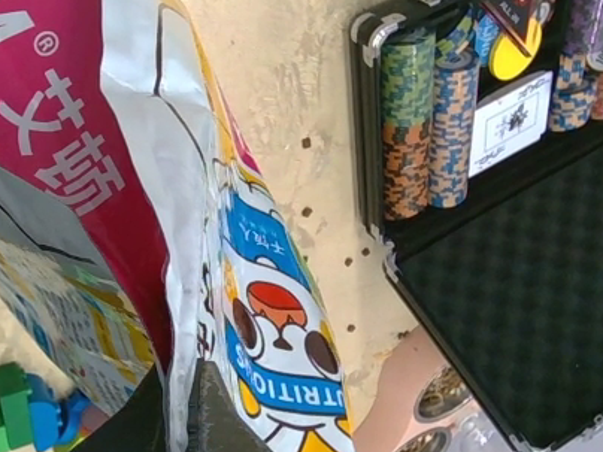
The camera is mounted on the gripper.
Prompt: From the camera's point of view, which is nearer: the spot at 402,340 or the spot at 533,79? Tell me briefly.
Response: Pretty sure it's the spot at 533,79.

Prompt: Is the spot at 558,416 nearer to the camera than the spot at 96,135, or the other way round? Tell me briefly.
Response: The spot at 96,135.

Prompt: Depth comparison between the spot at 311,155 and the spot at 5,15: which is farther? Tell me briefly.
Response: The farther one is the spot at 311,155.

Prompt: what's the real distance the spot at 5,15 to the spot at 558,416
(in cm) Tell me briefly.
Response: It comes to 52.3 centimetres.

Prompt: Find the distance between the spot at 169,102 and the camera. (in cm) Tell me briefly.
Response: Roughly 13.6 centimetres from the viewpoint.

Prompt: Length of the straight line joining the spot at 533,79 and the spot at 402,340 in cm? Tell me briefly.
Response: Straight line: 33.2 centimetres.

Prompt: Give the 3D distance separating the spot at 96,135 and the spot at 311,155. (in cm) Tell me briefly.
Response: It's about 38.2 centimetres.

